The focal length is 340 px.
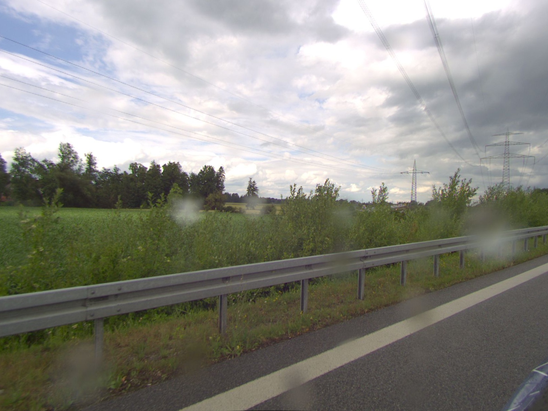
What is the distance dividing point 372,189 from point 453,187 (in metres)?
6.67

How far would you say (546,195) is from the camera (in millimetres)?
26691

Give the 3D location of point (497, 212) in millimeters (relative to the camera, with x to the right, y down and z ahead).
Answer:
(13068, 416, 20020)

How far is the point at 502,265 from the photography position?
322 inches

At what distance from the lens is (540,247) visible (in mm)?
11914

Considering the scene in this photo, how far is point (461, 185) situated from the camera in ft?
59.9

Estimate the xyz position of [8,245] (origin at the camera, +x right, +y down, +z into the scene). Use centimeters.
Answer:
(-2189, 314, 2782)

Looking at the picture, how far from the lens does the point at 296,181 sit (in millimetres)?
9718

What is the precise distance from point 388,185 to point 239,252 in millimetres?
10069

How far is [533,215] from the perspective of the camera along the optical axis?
2198 cm

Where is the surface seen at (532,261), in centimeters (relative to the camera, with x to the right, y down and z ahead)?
(666, 140, 884)

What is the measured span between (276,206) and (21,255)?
21681 mm

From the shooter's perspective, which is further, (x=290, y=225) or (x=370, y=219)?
(x=370, y=219)

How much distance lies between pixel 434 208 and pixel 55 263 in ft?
54.7

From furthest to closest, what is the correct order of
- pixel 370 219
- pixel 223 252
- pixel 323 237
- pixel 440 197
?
1. pixel 440 197
2. pixel 370 219
3. pixel 323 237
4. pixel 223 252

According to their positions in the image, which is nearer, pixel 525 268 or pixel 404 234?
pixel 525 268

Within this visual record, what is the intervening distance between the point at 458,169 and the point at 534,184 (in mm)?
16353

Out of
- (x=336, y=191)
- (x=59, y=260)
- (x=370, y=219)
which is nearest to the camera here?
(x=59, y=260)

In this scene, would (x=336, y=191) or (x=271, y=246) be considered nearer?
(x=271, y=246)

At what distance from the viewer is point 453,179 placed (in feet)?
62.1

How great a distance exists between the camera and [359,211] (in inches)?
391

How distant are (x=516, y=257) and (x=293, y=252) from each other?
22.1 feet

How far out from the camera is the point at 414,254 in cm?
643
